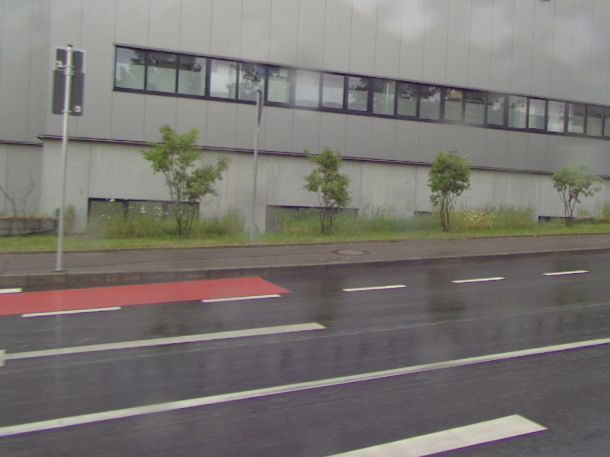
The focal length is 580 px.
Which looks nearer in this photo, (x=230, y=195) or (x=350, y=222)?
(x=350, y=222)

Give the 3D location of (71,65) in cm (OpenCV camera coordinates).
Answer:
(-345, -232, 849)

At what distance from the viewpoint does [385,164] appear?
21.6 metres

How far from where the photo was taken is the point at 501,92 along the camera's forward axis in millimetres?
22790

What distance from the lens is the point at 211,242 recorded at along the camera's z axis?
11106 mm

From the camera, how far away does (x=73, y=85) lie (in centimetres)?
856

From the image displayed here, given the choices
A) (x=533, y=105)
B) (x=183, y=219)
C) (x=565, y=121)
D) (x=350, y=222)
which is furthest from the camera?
(x=533, y=105)

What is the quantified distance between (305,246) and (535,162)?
16036 mm

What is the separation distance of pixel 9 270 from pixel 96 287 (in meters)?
1.30

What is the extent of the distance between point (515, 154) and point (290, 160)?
9489 mm

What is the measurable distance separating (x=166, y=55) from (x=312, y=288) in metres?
10.3

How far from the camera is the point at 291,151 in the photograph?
20405 mm

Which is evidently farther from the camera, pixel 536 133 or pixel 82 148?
pixel 536 133

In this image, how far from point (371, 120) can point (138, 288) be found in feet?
48.0

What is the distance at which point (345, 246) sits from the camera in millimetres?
11280

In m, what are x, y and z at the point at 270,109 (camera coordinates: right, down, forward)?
(-1.20, -3.97, 19.84)

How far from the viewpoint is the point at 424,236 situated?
1317cm

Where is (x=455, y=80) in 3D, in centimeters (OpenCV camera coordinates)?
(586, -552, 2214)

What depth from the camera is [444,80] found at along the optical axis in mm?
21940

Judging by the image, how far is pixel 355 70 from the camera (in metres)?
20.7

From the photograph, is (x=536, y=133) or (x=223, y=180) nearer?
(x=223, y=180)

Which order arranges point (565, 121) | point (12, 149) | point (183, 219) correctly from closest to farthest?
point (183, 219)
point (12, 149)
point (565, 121)

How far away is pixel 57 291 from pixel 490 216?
1406 cm
